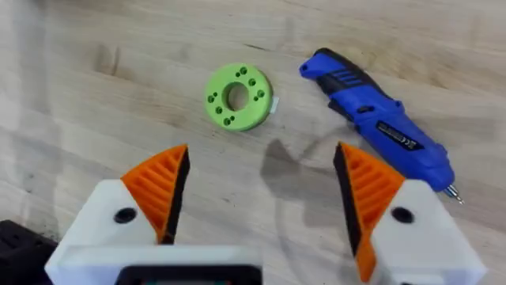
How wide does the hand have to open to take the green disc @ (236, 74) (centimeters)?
It's about 9.0 cm across.
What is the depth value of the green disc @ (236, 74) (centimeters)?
Roughly 37.7 cm.
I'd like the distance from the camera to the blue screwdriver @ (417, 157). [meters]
Roughly 0.297 m from the viewpoint.
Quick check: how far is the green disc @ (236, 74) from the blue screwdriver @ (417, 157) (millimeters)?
About 232 mm apart.
